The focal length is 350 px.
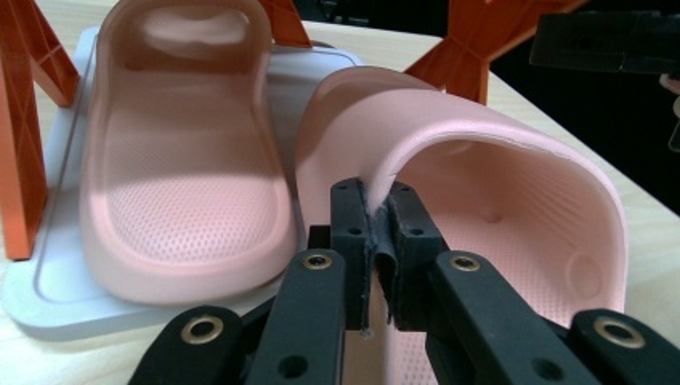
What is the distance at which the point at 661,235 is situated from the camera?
29.1 centimetres

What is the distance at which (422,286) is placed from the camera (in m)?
0.078

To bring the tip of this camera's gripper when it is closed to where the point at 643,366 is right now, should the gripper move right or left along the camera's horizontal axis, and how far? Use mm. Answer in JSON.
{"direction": "right", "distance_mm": 34}

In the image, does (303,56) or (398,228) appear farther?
(303,56)

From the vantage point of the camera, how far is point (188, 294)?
0.420 ft

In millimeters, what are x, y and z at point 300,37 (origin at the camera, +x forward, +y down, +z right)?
(340, -152, -39)

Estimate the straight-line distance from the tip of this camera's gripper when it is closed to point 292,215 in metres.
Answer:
0.053

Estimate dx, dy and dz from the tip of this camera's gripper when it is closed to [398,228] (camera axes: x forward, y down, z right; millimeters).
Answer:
(-31, 1, 4)

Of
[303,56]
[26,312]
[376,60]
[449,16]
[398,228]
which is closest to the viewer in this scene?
[398,228]

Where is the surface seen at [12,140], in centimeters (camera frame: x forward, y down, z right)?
(12.8, -1.9, -12.2)

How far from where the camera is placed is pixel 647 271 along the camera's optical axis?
25.0 cm

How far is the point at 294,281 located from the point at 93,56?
276mm

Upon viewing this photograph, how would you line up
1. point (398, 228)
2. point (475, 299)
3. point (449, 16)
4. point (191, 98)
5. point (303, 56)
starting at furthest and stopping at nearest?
1. point (303, 56)
2. point (449, 16)
3. point (191, 98)
4. point (398, 228)
5. point (475, 299)

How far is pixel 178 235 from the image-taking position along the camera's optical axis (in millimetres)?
131

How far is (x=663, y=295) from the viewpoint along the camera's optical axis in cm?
23.5

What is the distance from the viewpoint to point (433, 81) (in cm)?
25.2

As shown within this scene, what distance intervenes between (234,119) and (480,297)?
0.166m

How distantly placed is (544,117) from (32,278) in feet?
1.545

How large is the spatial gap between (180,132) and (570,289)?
189 millimetres

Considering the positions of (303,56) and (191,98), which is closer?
(191,98)

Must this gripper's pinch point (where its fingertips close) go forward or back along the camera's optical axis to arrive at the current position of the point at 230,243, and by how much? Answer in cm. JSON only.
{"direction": "forward", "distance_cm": 2.2}

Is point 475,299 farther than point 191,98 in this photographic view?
No

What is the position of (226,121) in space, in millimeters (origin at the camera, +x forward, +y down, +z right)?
(189, -39, -62)

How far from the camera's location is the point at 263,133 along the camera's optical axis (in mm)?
187

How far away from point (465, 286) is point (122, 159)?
0.147 meters

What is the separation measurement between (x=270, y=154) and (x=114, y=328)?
9.9 centimetres

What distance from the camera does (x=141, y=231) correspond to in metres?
0.128
